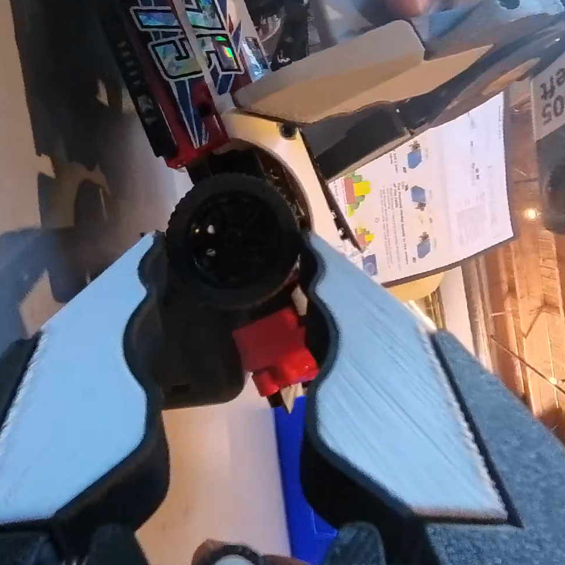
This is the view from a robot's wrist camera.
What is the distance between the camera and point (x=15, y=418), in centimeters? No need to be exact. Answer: 7 cm.
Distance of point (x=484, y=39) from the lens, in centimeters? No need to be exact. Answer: 17 cm.
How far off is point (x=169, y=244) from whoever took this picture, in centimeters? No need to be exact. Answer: 14 cm.
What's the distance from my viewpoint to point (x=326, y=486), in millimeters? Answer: 73 mm.
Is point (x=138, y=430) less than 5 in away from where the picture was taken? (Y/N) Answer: Y.
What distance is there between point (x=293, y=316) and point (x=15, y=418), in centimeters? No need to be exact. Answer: 10 cm.
